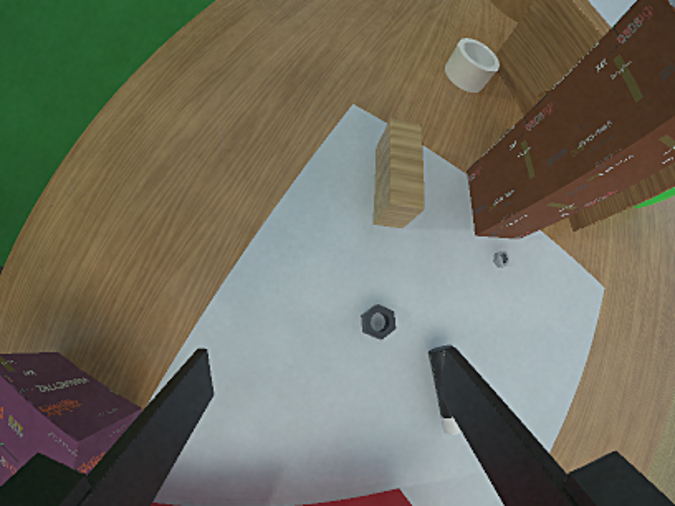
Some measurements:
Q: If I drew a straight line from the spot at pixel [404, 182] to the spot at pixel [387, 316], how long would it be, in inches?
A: 2.7
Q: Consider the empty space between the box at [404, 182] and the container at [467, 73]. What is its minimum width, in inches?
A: 3.6
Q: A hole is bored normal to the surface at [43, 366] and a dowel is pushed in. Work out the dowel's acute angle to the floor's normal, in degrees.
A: 90
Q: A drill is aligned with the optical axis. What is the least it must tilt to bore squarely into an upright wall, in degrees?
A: 75
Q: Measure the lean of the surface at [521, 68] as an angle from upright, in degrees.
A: 0
